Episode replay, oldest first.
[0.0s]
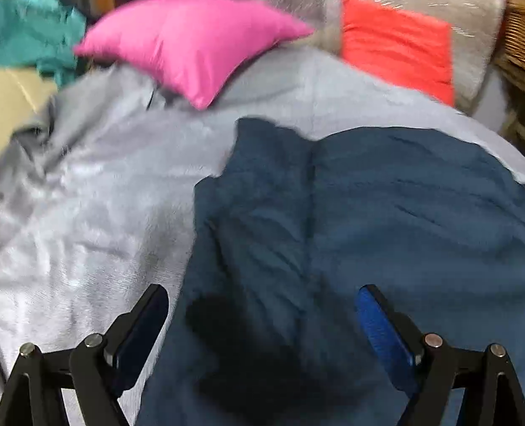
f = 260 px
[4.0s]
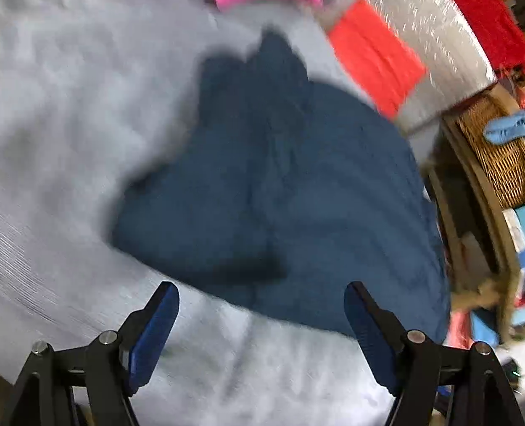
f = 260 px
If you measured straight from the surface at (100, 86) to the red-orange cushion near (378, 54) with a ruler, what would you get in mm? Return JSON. {"estimate_mm": 886}
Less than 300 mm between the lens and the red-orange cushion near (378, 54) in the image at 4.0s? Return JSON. {"estimate": false}
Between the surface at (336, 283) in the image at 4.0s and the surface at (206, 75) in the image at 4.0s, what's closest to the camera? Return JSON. {"estimate": "surface at (336, 283) in the image at 4.0s"}
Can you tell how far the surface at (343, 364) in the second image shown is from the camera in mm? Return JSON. {"estimate_mm": 186}
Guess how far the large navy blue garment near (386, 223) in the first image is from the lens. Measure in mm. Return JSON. {"estimate_mm": 160}
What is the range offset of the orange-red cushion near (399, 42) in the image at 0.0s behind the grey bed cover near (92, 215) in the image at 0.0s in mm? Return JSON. {"estimate_mm": 337}
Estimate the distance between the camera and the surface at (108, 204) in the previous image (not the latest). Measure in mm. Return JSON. {"estimate_mm": 252}
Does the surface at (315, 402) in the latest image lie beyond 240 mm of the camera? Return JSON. {"estimate": false}
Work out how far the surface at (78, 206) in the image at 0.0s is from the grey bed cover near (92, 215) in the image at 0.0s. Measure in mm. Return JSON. {"estimate_mm": 35}
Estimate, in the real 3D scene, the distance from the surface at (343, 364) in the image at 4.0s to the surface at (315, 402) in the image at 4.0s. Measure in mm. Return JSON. {"estimate_mm": 42}
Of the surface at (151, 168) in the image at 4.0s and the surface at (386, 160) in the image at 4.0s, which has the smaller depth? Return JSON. {"estimate": "surface at (151, 168) in the image at 4.0s"}
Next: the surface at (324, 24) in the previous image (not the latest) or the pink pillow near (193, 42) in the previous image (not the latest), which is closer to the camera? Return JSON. {"estimate": "pink pillow near (193, 42) in the previous image (not the latest)"}
